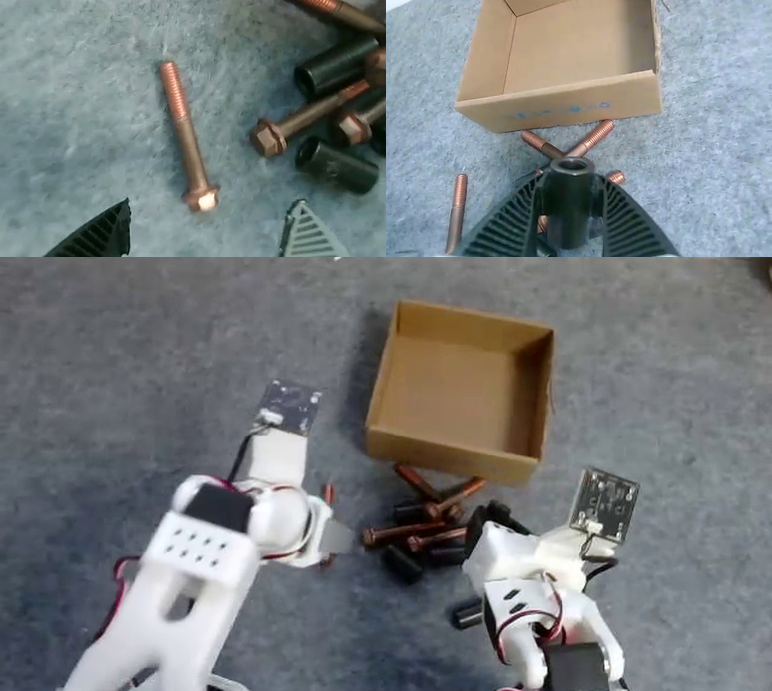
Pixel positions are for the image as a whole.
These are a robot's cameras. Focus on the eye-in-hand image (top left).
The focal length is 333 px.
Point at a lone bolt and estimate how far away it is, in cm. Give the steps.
Position in the image: (184, 130)
Edge pixels: (175, 63), (205, 210)
Size in the image = sqrt((205 - 175)^2 + (210 - 63)^2) = 150 px
True size: about 7.5 cm
Depth = focal length * true size / size in the image = 333 * 7.5 / 150 = 16.6 cm
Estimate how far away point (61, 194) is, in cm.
17.8
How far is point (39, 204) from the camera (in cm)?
17.9
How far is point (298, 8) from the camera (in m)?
0.17
